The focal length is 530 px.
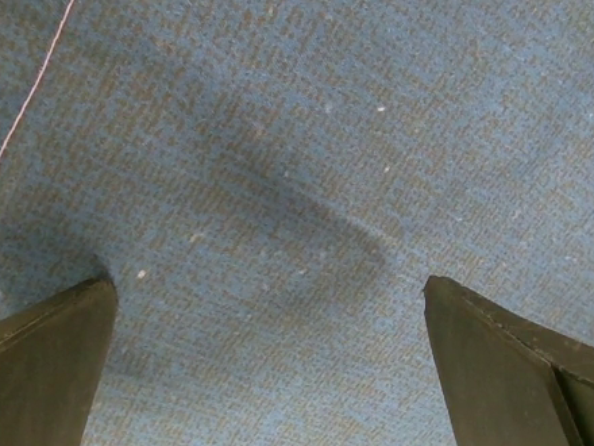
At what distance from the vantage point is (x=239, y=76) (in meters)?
0.13

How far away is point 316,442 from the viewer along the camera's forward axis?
7.43 inches

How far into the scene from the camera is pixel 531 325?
0.10m

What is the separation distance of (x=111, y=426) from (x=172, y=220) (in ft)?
0.24

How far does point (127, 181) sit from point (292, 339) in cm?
7.2

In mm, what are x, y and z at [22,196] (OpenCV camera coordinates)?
(-70, -7, 132)

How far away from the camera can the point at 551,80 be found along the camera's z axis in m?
0.15

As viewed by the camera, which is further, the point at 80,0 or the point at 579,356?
the point at 80,0

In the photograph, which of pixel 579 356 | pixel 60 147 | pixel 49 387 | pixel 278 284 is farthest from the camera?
pixel 278 284

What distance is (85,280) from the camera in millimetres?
140

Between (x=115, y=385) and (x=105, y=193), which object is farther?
(x=115, y=385)

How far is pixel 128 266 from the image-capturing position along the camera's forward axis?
0.15m

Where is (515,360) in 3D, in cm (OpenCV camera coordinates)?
(3.7, 2.3, 9.0)

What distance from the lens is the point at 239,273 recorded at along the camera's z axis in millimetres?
155

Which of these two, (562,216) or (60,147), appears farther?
(562,216)

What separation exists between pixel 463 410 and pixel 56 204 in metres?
0.11

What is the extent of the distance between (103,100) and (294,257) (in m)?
0.07

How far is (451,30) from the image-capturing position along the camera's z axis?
140 millimetres

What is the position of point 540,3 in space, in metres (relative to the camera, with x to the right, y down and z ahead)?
(0.066, -0.059, 0.143)

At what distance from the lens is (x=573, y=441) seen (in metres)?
0.07

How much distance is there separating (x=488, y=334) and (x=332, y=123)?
2.72 inches

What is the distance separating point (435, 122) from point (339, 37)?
0.04 metres

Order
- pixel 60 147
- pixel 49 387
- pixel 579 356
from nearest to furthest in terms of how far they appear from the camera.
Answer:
1. pixel 579 356
2. pixel 49 387
3. pixel 60 147
